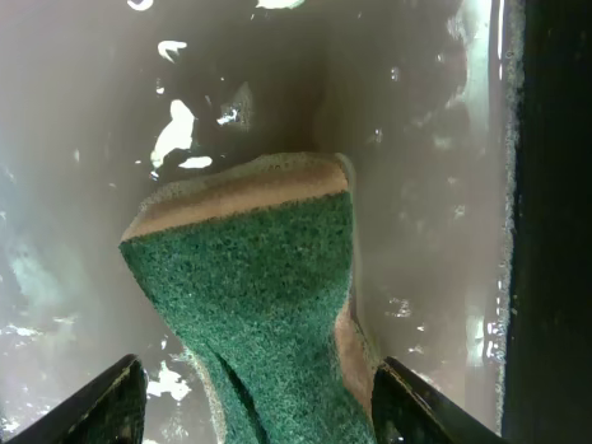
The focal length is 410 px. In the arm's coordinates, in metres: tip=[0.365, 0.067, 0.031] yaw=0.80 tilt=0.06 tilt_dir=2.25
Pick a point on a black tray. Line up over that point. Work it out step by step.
Black tray: at (579, 191)
Where the gripper would land: (256, 378)
Offset right in the image ≈ 0.072 m
Offset up in the image ≈ 0.042 m
Image right, in the arm's axes = (cos(yaw), sin(yaw)) = (cos(0.80), sin(0.80)) = (0.697, 0.717)
Image up, in the arm's axes = (-sin(yaw), cos(yaw)) = (-0.717, 0.697)
Move = offset right × image right + offset up × image up = 0.072 × (0.697, 0.717) + 0.042 × (-0.717, 0.697) = (0.020, 0.081) m
Goal = tip + move = (0.365, 0.067) + (0.020, 0.081) = (0.385, 0.148) m
Distance to move = √(0.020² + 0.081²) = 0.083 m
Lined up to begin with (within 0.02 m)? 0.083 ≥ 0.02, so no
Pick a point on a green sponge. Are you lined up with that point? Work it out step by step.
Green sponge: at (250, 266)
Where the gripper would land: (256, 378)
Offset right in the image ≈ -0.002 m
Offset up in the image ≈ 0.029 m
Image right, in the arm's axes = (cos(yaw), sin(yaw)) = (cos(0.80), sin(0.80)) = (0.697, 0.717)
Image up, in the arm's axes = (-sin(yaw), cos(yaw)) = (-0.717, 0.697)
Move = offset right × image right + offset up × image up = -0.002 × (0.697, 0.717) + 0.029 × (-0.717, 0.697) = (-0.022, 0.019) m
Goal = tip + move = (0.365, 0.067) + (-0.022, 0.019) = (0.343, 0.086) m
Distance to move = √((-0.022)² + 0.019²) = 0.029 m
Lined up (within 0.02 m)? 0.029 ≥ 0.02, so no
